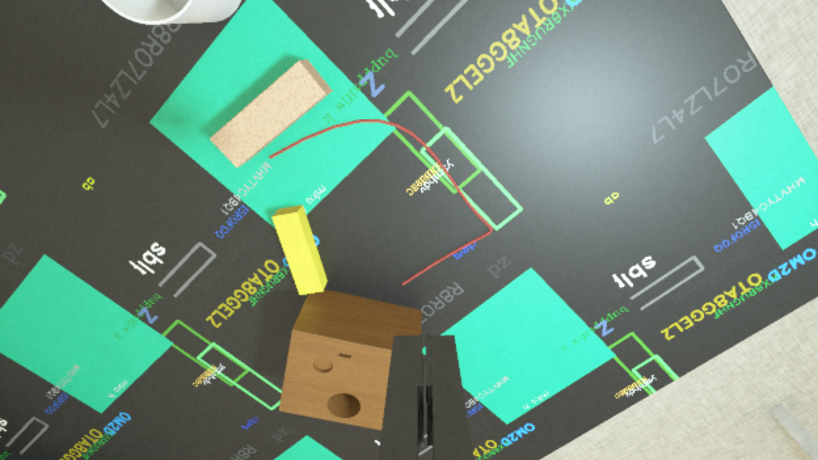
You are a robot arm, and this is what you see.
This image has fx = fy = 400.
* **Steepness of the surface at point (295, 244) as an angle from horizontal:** 0 degrees
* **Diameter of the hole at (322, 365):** 21 mm
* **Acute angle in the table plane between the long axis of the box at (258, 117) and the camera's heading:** 48 degrees
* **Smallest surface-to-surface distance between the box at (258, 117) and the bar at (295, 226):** 60 mm
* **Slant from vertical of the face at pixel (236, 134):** 90 degrees
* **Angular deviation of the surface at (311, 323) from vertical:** 0 degrees
